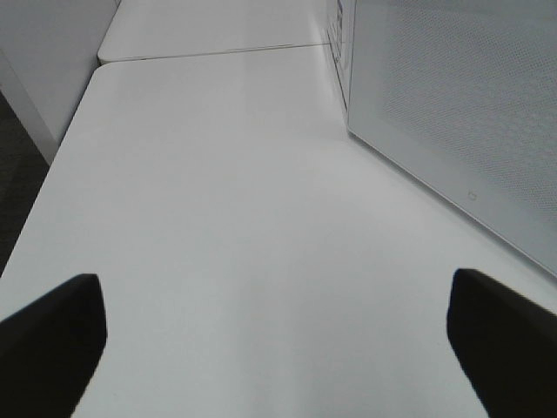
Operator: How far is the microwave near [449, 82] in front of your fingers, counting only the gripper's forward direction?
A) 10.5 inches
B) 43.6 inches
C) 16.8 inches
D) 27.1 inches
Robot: A
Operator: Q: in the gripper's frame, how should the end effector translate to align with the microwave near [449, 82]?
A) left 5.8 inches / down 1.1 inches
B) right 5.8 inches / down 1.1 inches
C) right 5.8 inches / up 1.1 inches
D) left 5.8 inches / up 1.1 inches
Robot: C
